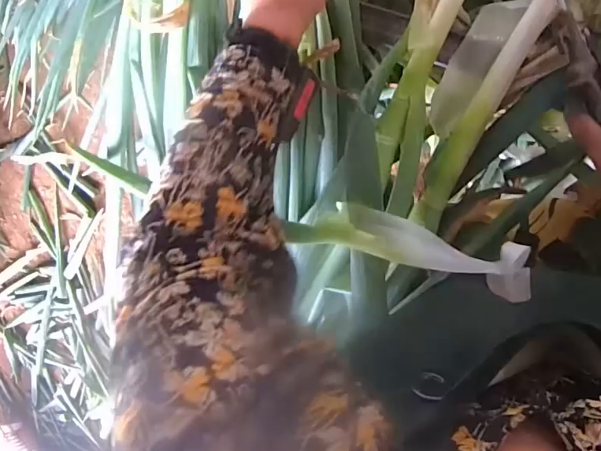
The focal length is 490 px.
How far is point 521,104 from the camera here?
1.429 feet

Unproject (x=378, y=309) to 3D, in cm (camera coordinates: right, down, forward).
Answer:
(6.2, 7.0, 39.1)

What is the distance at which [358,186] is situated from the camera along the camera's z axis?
43.6 cm

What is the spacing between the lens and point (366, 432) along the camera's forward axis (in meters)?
0.220

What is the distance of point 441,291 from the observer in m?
0.382

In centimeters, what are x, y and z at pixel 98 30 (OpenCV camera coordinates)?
(-30.3, -26.6, 62.0)

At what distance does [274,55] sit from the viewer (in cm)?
35.2

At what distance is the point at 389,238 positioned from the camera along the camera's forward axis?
1.304ft

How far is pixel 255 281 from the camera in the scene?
31.9 centimetres

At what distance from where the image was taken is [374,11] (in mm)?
488

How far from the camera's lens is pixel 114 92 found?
2.006 ft
